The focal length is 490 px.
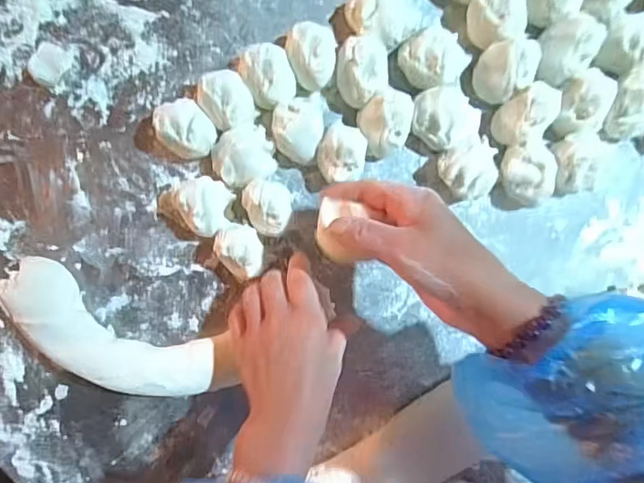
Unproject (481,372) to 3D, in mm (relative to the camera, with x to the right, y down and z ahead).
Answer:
(106, 92, 347)

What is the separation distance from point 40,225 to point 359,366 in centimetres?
32.8

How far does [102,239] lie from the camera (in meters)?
0.43

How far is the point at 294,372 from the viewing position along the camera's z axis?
1.196ft

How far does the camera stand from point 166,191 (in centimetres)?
44.1

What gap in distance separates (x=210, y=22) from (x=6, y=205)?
245 mm

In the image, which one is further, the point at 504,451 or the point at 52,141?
the point at 52,141

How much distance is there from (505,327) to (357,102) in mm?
228

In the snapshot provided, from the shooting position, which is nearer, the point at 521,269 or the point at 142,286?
the point at 142,286

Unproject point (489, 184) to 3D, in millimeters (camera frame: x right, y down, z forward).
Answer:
(142, -46, 468)

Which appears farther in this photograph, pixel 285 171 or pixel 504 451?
pixel 285 171

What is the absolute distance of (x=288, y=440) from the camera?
0.35 m

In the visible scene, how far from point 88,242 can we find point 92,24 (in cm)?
18.9

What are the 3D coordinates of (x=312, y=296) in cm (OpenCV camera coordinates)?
(-1.0, 4.5, 38.9)

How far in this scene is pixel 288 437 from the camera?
1.151 feet

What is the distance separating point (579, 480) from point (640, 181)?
31.3 cm

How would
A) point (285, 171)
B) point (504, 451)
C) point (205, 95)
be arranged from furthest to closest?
point (285, 171) > point (205, 95) > point (504, 451)

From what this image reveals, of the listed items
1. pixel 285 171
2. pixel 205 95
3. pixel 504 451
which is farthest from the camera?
pixel 285 171

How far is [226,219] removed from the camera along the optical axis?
0.44m

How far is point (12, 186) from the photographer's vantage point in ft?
1.37

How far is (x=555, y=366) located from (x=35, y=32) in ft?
1.56

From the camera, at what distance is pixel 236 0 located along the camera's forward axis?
44.9 cm

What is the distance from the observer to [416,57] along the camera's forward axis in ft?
1.46
